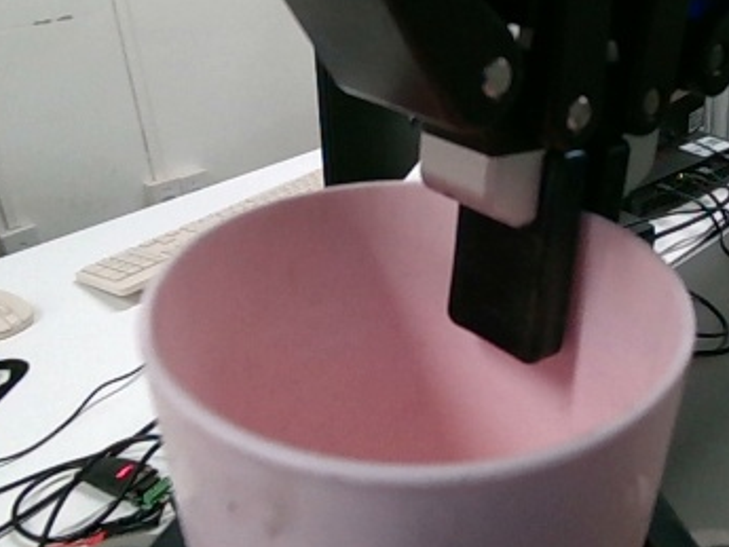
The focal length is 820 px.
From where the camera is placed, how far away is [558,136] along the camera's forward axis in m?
0.116

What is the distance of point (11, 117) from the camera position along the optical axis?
2180 millimetres

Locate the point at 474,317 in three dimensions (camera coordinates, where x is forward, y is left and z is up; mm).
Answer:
(139, -19, -7)

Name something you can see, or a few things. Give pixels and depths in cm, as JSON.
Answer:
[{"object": "cup", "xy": [415, 495], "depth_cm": 8.4}]

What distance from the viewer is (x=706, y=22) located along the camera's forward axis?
0.439 feet

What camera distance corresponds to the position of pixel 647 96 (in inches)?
4.99

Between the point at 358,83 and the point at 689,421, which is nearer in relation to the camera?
the point at 358,83

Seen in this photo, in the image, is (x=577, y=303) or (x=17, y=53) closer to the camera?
(x=577, y=303)

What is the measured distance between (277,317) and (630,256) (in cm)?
6.0

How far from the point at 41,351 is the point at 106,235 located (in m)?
0.291

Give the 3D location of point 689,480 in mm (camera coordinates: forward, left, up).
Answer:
(644, -262, -168)

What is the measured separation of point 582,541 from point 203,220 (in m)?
1.144

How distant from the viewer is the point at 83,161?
232.7 cm

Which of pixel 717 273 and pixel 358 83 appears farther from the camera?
pixel 717 273

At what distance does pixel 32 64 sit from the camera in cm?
216.3

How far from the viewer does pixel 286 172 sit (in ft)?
4.516

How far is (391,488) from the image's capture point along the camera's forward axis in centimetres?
8.4

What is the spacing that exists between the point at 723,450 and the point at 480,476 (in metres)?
0.665
